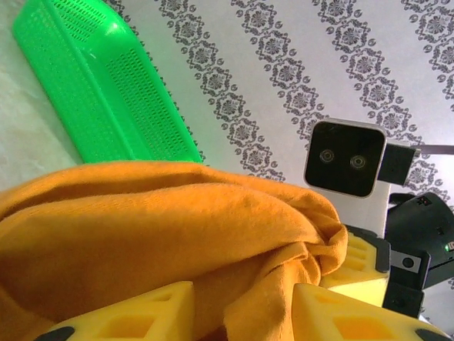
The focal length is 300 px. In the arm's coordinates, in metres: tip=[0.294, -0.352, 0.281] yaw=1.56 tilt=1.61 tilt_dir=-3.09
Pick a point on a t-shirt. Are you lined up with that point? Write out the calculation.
T-shirt: pixel (254, 308)
Going straight down, the gripper lands at: (243, 297)
Offset right in the image ≈ 0.002 m
Offset up in the image ≈ -0.004 m
Image right, in the arm's axes = (cos(yaw), sin(yaw)) = (cos(1.56), sin(1.56)) = (0.011, 1.000)
Image up, in the arm's axes = (-sin(yaw), cos(yaw)) = (-1.000, 0.011)
Move = offset right * image right + offset up * image up = 0.002 * (0.011, 1.000) + (-0.004) * (-1.000, 0.011) = (0.004, 0.002) m
New position = tip + move = (0.294, -0.352) + (0.004, 0.002) = (0.298, -0.350) m
Length of the move = sqrt(0.004^2 + 0.002^2) = 0.004 m
Lined up (within 0.02 m)? 0.004 < 0.02, so yes
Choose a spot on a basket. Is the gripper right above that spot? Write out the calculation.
Basket: pixel (100, 92)
Going straight down, the gripper lands at: (243, 297)
Offset right in the image ≈ -0.125 m
Offset up in the image ≈ 0.343 m
Image right, in the arm's axes = (cos(yaw), sin(yaw)) = (cos(1.56), sin(1.56)) = (0.011, 1.000)
Image up, in the arm's axes = (-sin(yaw), cos(yaw)) = (-1.000, 0.011)
Move = offset right * image right + offset up * image up = -0.125 * (0.011, 1.000) + 0.343 * (-1.000, 0.011) = (-0.344, -0.121) m
New position = tip + move = (0.294, -0.352) + (-0.344, -0.121) = (-0.050, -0.473) m
Length of the move = sqrt((-0.344)^2 + (-0.121)^2) = 0.365 m
Lined up (within 0.02 m)? 0.365 >= 0.02, so no
